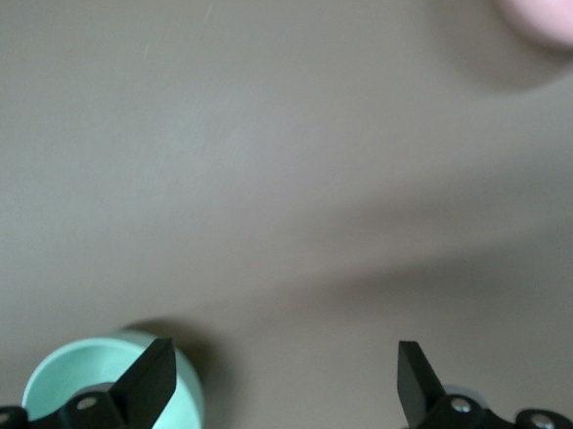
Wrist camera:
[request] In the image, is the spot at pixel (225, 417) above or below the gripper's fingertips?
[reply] In the image, the spot at pixel (225, 417) is below the gripper's fingertips.
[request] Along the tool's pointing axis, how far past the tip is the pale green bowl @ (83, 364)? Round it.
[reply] Approximately 0.12 metres.
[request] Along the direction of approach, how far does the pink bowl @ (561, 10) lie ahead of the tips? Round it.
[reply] The pink bowl @ (561, 10): 0.12 metres.
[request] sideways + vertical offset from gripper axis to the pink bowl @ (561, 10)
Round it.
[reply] It's 0.18 metres right and 0.19 metres up.
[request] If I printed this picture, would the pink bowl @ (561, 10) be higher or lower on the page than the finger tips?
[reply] The pink bowl @ (561, 10) is higher in the picture.
